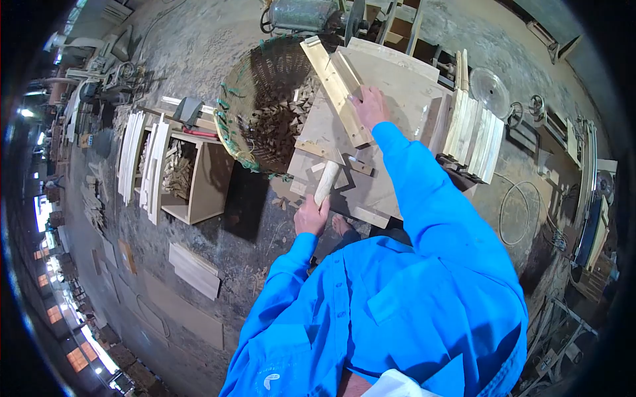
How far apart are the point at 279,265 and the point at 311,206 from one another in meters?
0.200

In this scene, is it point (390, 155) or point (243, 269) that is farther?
point (243, 269)

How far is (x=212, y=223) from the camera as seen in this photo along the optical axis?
5.429ft

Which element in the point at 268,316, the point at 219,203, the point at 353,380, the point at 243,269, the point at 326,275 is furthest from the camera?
the point at 243,269

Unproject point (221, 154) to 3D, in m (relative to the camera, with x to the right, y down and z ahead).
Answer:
(-0.672, -0.310, 1.260)

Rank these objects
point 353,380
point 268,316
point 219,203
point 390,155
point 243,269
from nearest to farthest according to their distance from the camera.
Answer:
1. point 353,380
2. point 268,316
3. point 390,155
4. point 219,203
5. point 243,269

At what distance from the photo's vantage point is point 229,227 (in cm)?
162.9

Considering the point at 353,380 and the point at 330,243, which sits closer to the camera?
the point at 353,380

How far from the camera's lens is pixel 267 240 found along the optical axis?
63.19 inches

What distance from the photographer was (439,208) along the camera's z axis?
0.310m

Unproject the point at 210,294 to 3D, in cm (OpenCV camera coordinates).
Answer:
(-115.9, 100.2, 178.2)

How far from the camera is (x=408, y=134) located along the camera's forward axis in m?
0.564

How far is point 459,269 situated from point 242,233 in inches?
64.55

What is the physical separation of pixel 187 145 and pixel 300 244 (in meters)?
1.481

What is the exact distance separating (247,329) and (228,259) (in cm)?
157.4

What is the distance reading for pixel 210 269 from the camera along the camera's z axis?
68.22 inches

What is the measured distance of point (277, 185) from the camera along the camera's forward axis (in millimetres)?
1518

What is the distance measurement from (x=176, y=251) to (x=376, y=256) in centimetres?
223.7

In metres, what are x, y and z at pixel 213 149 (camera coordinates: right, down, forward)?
(-0.677, -0.325, 1.153)

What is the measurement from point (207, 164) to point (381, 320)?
1258 mm

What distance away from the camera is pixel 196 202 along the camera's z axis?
111.1cm

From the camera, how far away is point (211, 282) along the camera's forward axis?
5.750ft

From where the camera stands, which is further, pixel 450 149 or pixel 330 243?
pixel 330 243
